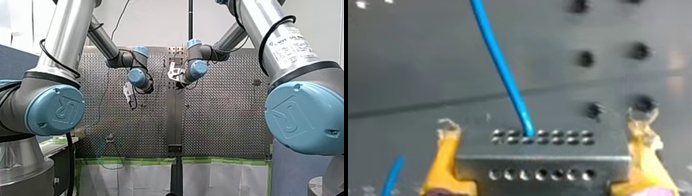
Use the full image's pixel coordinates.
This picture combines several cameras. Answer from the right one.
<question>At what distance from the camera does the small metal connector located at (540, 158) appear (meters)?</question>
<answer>0.119 meters</answer>
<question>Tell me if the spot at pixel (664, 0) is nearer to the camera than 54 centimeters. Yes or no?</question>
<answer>yes</answer>
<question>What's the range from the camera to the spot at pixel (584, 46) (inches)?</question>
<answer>11.2 inches</answer>
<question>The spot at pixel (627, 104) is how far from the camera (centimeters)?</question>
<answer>28.2 centimeters</answer>
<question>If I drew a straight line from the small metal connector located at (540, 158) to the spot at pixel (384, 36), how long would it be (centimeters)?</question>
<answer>23.2 centimeters</answer>
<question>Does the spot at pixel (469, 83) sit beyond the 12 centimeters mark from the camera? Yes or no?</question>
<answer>yes</answer>
